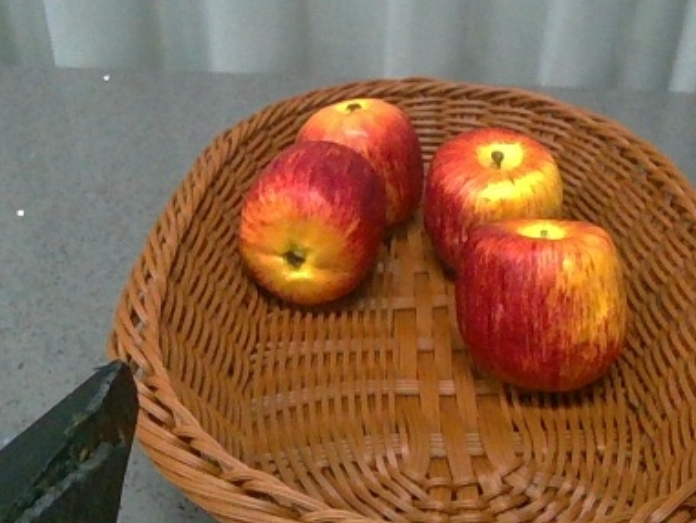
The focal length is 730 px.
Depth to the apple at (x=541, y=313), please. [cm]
around 26.2 cm
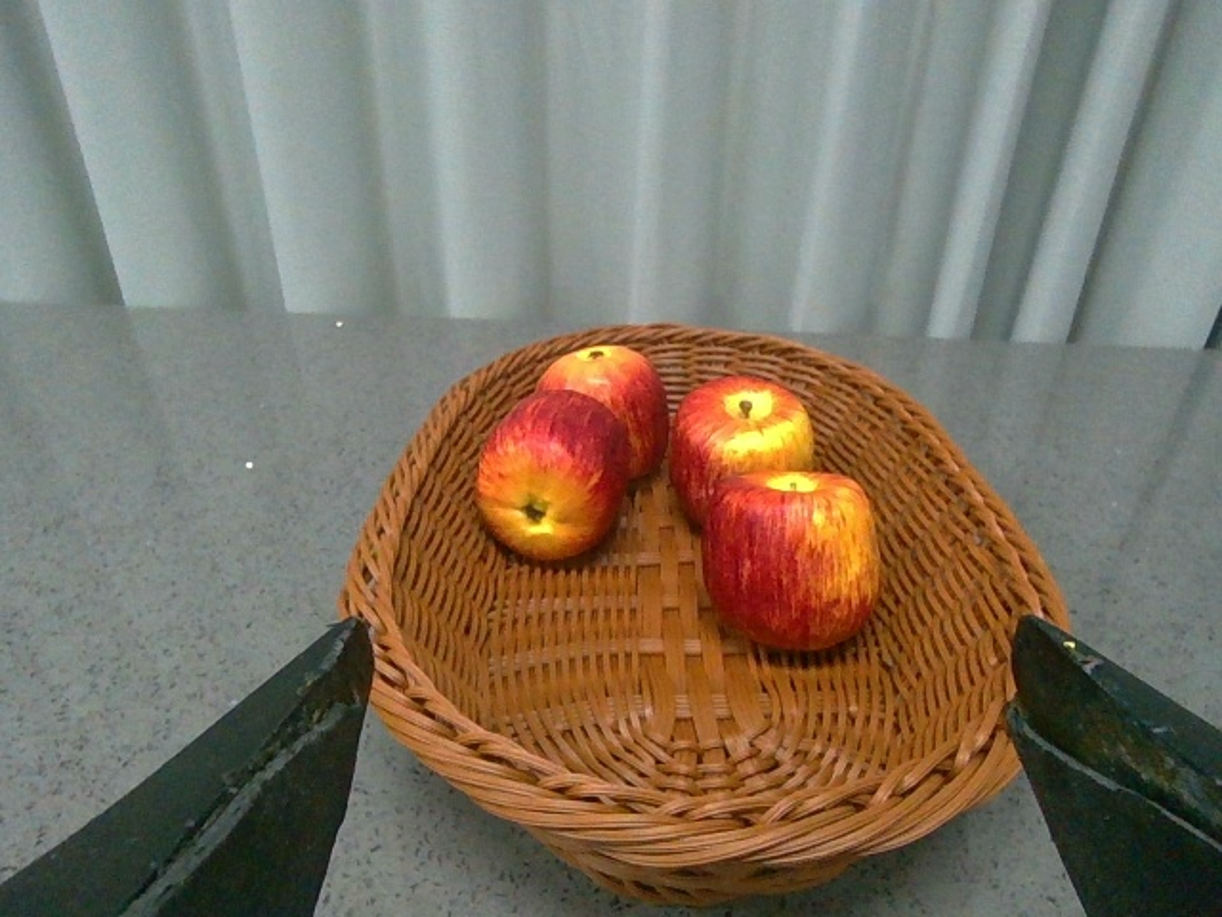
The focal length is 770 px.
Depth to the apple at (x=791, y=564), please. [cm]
around 26.3 cm
